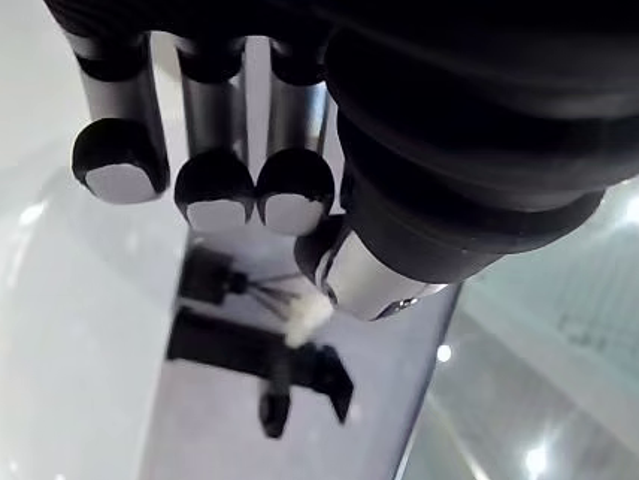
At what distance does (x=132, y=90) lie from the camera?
0.104 meters

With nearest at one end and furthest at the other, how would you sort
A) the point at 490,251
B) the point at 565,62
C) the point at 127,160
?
the point at 565,62 → the point at 490,251 → the point at 127,160

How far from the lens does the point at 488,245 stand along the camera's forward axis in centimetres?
7.5

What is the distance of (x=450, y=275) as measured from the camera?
0.090 metres

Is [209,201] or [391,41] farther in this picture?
[209,201]

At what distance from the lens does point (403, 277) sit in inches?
3.57

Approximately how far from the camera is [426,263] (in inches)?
3.33

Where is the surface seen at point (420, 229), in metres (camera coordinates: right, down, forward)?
(0.016, -0.002, 0.075)

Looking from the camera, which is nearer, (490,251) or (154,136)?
(490,251)

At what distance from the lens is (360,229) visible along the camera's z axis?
0.286ft

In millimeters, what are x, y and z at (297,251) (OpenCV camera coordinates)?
(-6, 3, 123)

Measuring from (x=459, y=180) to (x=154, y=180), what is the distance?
0.078 m

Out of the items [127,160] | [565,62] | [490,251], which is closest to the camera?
[565,62]

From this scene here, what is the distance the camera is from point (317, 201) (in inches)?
4.08

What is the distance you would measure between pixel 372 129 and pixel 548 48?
2.4 centimetres

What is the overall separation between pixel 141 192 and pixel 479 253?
0.082m

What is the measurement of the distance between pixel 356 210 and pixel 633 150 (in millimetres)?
41

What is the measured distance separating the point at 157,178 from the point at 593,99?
0.307 feet

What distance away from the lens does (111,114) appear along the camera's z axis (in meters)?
0.105

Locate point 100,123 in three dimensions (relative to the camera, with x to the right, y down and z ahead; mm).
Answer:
(-53, -28, 105)

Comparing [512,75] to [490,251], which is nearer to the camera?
[512,75]

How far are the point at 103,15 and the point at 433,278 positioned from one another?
7.8 cm

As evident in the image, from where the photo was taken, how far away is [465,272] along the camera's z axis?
0.302ft
